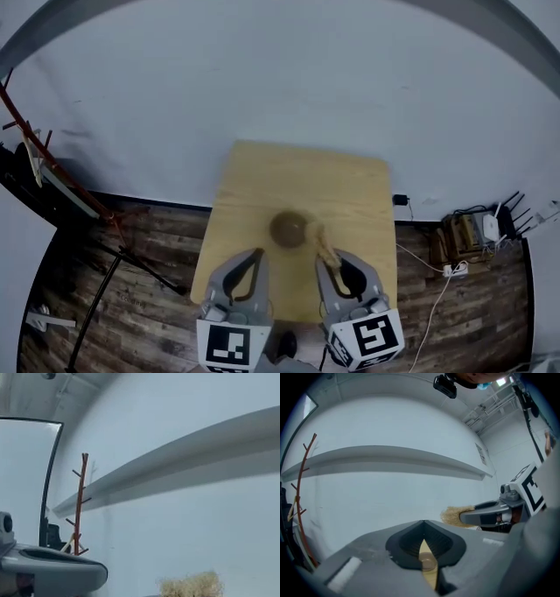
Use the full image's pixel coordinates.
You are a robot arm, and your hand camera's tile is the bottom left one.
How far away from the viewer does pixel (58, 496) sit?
about 234.2 centimeters
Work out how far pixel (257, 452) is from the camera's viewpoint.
about 44.9 centimeters
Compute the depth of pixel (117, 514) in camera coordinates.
about 106.0 centimeters
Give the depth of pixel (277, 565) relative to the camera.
about 29.5 centimeters
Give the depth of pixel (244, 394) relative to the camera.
about 40.2 centimeters
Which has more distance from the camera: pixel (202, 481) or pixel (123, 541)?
pixel (123, 541)
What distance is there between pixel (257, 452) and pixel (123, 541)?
about 86.7 centimeters
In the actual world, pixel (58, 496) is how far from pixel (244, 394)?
about 254.1 centimeters
